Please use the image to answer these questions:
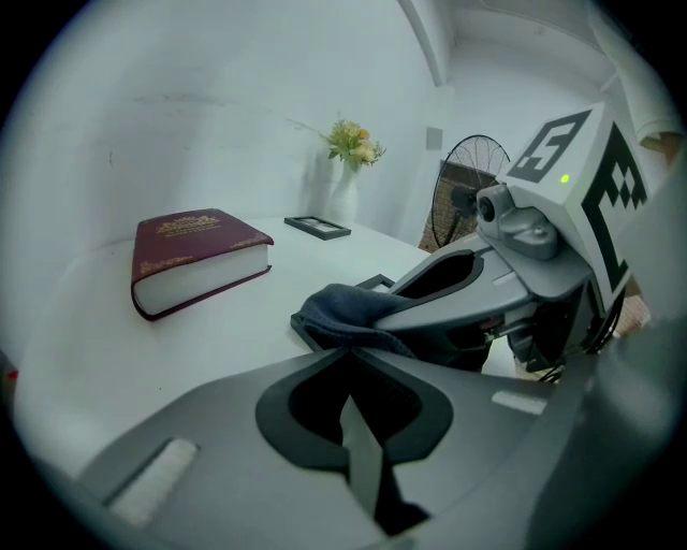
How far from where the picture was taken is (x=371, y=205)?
0.91 meters

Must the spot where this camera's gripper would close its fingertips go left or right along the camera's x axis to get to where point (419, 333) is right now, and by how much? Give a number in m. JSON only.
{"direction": "right", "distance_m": 0.034}

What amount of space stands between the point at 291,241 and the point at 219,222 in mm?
138

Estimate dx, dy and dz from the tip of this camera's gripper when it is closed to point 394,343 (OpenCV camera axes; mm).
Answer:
(23, -10, -17)

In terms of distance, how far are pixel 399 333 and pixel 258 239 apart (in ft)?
0.59

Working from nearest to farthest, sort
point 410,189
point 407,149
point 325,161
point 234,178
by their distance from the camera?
1. point 234,178
2. point 325,161
3. point 407,149
4. point 410,189

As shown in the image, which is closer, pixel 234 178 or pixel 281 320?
pixel 281 320

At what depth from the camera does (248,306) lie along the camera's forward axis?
146 millimetres

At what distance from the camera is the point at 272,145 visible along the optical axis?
13.36 inches

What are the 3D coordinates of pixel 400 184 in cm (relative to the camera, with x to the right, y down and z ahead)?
(42.7, -67.9, 111.6)

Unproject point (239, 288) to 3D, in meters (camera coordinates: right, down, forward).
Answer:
(-0.119, 0.018, 0.164)

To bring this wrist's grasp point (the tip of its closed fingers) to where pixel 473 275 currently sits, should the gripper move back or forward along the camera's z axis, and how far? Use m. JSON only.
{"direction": "back", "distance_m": 0.030}

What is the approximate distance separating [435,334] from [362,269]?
19.9 cm

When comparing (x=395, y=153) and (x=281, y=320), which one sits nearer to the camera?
(x=281, y=320)

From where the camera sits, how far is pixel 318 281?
0.21 m

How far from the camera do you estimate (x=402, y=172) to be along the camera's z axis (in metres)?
1.05

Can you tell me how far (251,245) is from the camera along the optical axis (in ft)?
0.54

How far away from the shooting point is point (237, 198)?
1.112ft

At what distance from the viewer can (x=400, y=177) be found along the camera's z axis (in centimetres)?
106.9

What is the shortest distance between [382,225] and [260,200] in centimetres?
93.5

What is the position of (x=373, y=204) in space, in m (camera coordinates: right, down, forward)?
(0.165, -0.405, 0.913)

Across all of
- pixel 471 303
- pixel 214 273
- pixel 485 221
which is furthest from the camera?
pixel 214 273

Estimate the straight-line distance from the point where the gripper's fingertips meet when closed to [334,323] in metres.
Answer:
0.02

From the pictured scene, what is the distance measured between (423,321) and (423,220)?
1809 mm

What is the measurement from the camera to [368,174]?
0.74 metres

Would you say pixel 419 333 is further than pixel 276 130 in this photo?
No

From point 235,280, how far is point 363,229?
1.474ft
